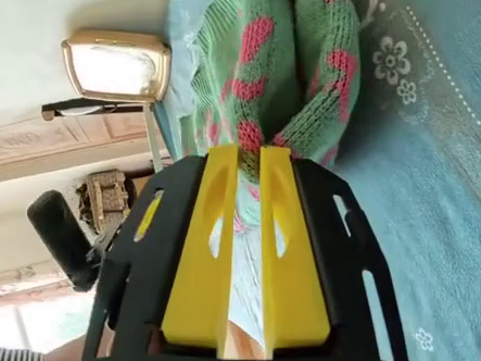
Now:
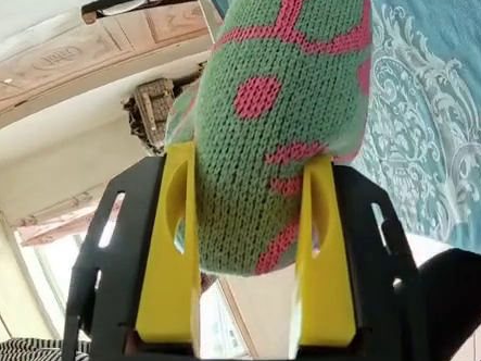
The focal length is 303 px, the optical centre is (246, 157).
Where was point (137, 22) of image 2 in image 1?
[93, 119]
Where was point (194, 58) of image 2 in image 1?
[147, 155]
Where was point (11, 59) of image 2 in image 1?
out of view
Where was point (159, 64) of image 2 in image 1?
[111, 157]
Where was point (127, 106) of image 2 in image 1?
[79, 190]
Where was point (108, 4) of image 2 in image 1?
[66, 107]
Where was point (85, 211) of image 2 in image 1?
[26, 285]
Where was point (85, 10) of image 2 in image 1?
[44, 108]
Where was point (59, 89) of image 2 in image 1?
[15, 166]
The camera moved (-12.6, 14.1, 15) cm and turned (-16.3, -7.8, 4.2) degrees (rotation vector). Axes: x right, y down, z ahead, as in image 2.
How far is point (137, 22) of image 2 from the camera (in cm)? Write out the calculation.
In image 1: (93, 119)
Lens distortion: too large to triangulate
Depth by eye ≈ 193.5 cm
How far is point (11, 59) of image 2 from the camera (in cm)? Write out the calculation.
In image 1: out of view, so can't triangulate
Depth by eye ≈ 160.4 cm
